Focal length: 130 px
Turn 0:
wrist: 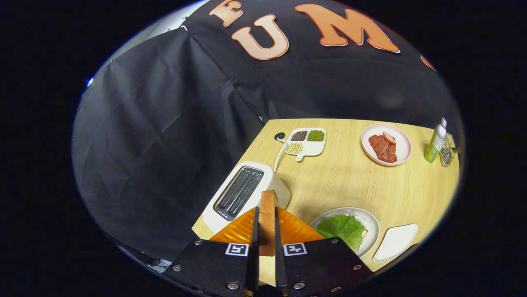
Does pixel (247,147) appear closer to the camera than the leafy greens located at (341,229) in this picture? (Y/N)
N
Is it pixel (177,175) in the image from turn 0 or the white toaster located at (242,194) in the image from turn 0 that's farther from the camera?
pixel (177,175) in the image from turn 0
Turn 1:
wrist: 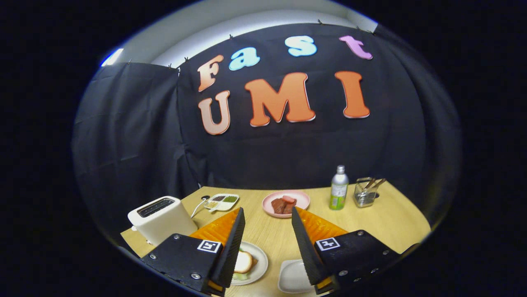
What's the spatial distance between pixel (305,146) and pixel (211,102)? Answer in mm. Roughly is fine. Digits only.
729
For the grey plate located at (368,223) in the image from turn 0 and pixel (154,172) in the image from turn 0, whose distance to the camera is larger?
pixel (154,172) in the image from turn 0
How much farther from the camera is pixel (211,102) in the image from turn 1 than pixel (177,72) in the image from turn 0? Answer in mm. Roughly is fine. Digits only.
290
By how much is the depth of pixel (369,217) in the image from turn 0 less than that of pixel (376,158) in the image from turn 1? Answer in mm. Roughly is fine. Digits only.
343
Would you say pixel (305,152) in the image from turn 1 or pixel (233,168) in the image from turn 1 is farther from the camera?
pixel (233,168) in the image from turn 1
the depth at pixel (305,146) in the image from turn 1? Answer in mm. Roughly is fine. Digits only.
690
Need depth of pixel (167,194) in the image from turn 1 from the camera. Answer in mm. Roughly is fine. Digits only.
835
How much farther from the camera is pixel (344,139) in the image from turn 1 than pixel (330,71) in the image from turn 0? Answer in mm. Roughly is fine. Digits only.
171
